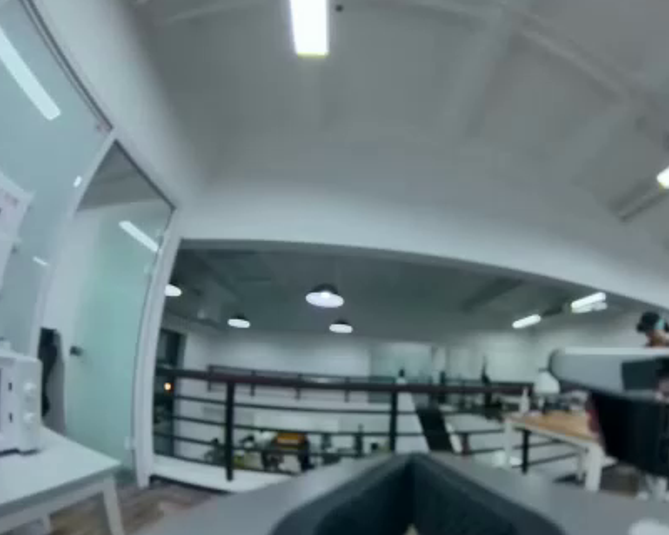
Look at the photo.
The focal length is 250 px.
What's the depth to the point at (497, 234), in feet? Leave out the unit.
7.2
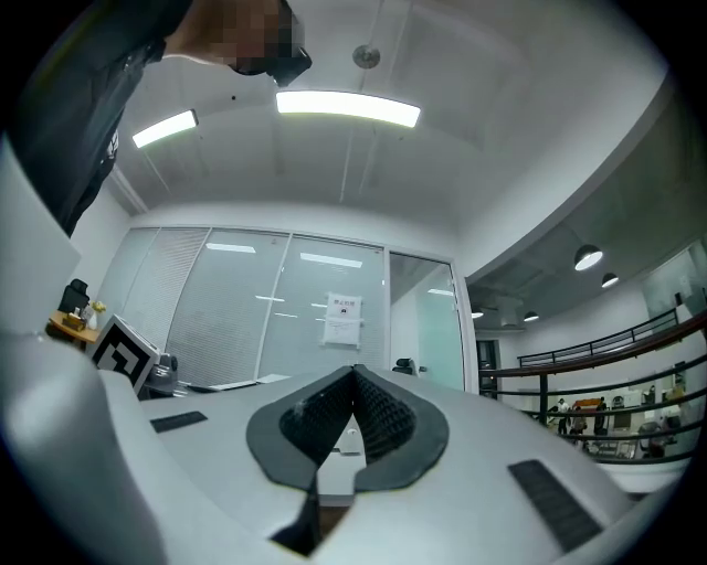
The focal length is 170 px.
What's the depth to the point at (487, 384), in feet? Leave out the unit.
14.2
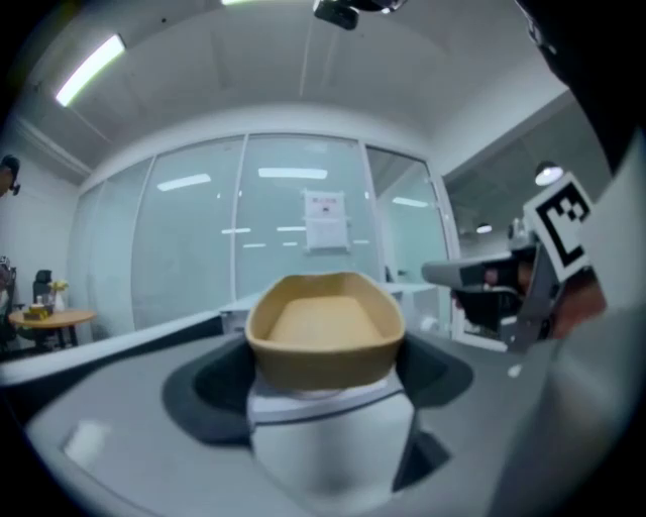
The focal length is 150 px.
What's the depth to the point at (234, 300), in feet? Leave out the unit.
3.1
